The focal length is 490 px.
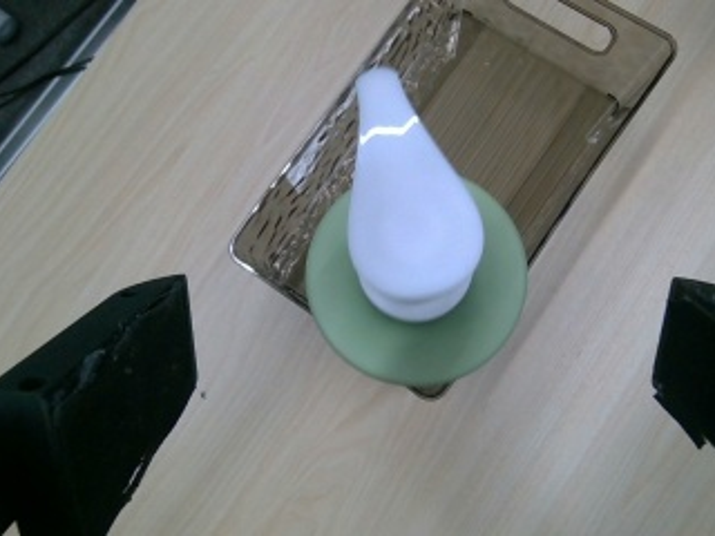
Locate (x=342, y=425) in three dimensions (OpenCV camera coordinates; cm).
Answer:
(-1.0, 11.4, 35.1)

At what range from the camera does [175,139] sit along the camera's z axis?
39.5 cm

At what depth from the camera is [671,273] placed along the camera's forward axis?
0.33m

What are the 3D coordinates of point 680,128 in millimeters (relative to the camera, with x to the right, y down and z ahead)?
(240, -104, 347)

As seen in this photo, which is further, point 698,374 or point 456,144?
point 456,144

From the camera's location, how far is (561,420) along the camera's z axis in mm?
332

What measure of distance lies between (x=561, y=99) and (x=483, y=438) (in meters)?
0.26

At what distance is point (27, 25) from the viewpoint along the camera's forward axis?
1190 millimetres

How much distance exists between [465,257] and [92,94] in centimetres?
40.2

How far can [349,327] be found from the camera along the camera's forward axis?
169 millimetres

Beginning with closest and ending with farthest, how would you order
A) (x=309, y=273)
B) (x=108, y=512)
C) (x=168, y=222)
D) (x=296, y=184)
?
(x=108, y=512) → (x=309, y=273) → (x=296, y=184) → (x=168, y=222)

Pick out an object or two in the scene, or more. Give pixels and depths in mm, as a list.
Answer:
- pump bottle [414, 286]: 125 mm

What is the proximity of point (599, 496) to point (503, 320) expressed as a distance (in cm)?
24.2

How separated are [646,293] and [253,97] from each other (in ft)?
1.09

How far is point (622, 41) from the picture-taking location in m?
0.30

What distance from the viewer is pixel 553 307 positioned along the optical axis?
1.123 ft

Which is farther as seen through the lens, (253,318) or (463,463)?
(253,318)

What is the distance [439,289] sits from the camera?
0.13 meters
